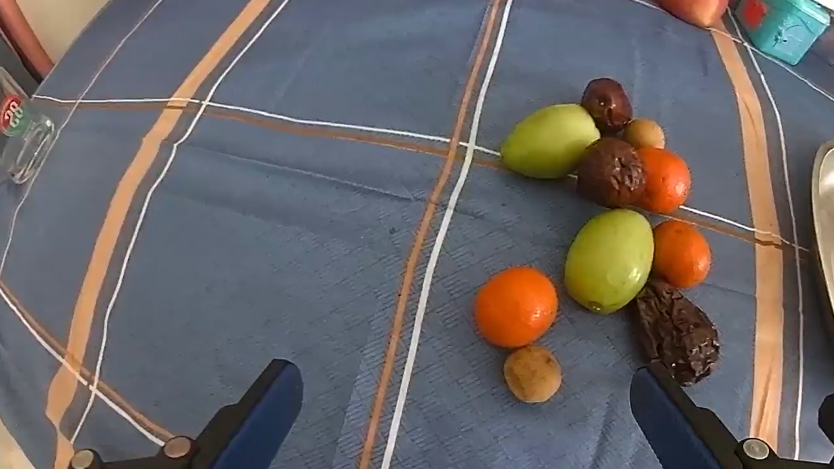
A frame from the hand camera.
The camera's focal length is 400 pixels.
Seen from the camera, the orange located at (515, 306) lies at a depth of 15.8cm.
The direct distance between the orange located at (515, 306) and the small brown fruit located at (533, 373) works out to 2.9cm.
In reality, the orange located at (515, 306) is 3.7cm wide.
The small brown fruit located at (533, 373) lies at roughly 15.6cm from the camera.
